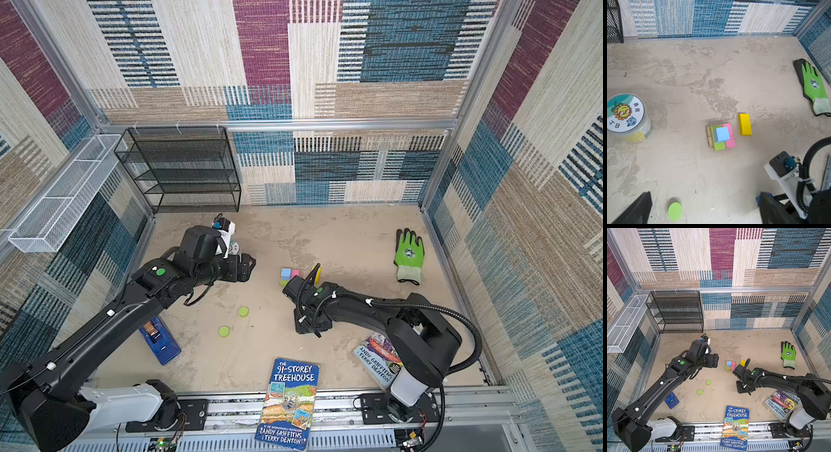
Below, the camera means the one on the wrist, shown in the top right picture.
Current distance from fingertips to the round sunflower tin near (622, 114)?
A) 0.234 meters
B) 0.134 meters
A

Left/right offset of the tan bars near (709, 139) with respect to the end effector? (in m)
Right 0.013 meters

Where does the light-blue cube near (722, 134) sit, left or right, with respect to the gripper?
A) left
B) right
B

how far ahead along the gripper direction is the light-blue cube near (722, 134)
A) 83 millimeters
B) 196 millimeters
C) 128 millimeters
B

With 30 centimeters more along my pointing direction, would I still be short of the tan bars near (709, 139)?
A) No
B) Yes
A

